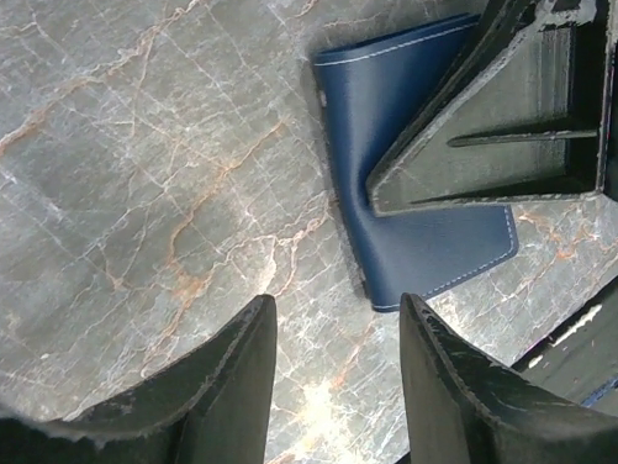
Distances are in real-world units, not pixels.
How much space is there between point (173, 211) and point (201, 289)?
3.0cm

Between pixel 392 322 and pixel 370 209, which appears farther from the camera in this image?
pixel 392 322

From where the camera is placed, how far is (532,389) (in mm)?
81

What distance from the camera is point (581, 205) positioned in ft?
0.940

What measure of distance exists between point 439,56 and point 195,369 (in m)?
0.155

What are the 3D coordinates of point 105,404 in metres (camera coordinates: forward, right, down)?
(0.079, -0.030, 0.025)

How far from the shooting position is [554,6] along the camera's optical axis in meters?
0.157

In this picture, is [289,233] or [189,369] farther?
[289,233]

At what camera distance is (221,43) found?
0.584 feet

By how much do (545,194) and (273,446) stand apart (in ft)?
0.481

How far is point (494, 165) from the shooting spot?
0.187m

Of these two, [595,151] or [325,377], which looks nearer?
[595,151]

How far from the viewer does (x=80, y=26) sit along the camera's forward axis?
0.520ft

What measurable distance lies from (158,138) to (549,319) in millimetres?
233

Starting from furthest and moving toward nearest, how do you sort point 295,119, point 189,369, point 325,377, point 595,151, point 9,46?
point 325,377 > point 295,119 > point 595,151 > point 9,46 > point 189,369

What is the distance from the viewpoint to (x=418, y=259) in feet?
0.724

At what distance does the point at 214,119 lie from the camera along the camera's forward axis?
0.182 meters

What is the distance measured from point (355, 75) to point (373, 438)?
0.163 m

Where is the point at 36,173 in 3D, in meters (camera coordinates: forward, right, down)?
(0.161, -0.080, -0.017)

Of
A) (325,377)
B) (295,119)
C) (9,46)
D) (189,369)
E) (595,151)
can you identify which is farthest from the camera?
(325,377)

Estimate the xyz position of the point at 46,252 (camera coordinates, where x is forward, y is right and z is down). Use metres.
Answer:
(0.167, -0.080, 0.006)

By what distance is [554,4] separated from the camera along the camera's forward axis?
15.6 cm

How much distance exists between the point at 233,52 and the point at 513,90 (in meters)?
0.095
